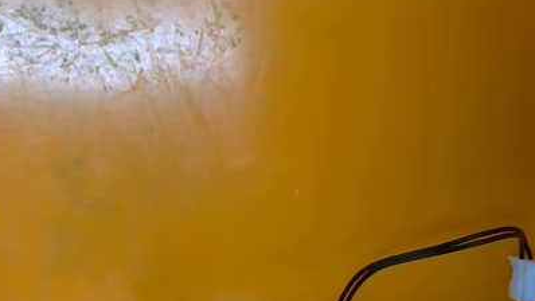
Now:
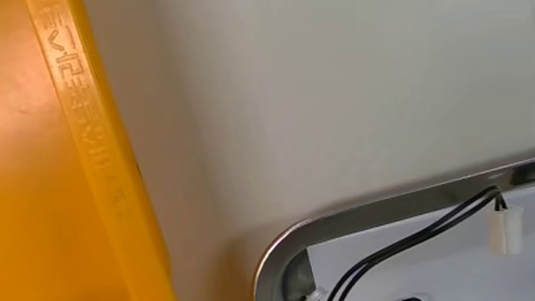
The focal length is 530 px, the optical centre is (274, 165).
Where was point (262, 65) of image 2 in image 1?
out of view
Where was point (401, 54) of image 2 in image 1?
out of view
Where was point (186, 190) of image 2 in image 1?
out of view
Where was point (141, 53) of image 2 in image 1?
out of view
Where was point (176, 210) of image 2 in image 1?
out of view
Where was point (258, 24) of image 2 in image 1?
out of view
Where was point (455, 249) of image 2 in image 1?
out of view
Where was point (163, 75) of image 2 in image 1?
out of view
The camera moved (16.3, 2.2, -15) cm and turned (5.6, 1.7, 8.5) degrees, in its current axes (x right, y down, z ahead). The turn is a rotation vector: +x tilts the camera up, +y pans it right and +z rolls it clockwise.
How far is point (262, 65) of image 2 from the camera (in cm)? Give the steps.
In image 1: out of view, so can't triangulate
Estimated depth ≈ 25.1 cm
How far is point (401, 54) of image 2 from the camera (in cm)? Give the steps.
In image 1: out of view, so can't triangulate
Estimated depth ≈ 25.3 cm
